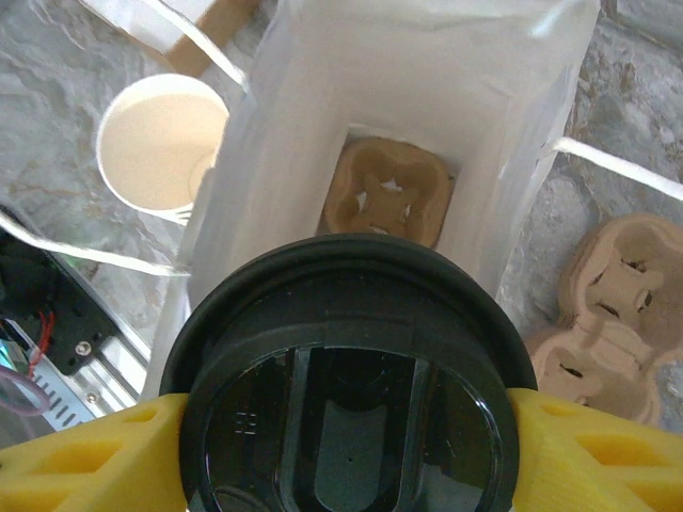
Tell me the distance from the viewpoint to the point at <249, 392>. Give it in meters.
0.081 meters
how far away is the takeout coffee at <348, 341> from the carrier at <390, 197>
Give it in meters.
0.326 meters
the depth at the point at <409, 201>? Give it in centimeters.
38.7 centimeters
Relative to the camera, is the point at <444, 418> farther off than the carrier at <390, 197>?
No
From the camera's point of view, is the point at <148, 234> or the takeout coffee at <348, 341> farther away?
The point at <148, 234>
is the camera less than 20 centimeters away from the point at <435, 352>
Yes
